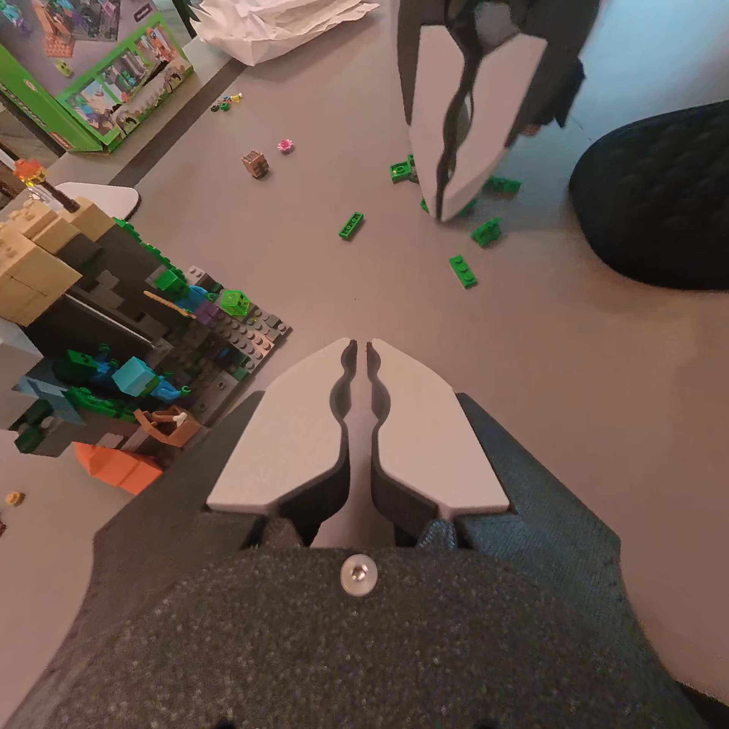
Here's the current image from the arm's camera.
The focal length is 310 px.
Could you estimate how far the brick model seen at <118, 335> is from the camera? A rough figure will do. about 190mm
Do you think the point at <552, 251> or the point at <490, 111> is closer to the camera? the point at <490, 111>
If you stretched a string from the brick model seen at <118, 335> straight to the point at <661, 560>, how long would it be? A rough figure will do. about 293mm
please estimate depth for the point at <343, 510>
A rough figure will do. about 153mm
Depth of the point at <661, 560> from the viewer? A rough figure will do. about 120mm
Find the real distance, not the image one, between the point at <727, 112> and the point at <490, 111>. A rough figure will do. about 149mm
